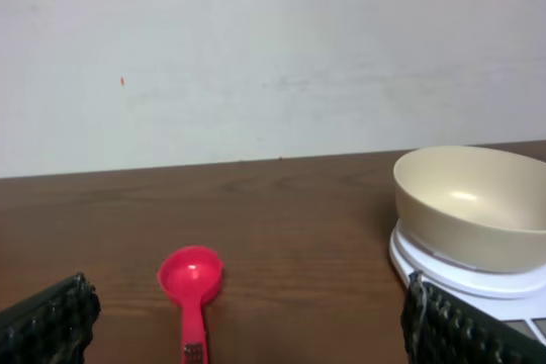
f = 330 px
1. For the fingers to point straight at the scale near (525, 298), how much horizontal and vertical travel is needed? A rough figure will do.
Shift 24 centimetres to the right and 15 centimetres down.
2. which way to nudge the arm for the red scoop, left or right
Left!
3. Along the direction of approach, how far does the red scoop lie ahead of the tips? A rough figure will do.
That'd be 20 centimetres.
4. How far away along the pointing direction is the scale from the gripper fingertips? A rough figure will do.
The scale is 14 centimetres ahead.
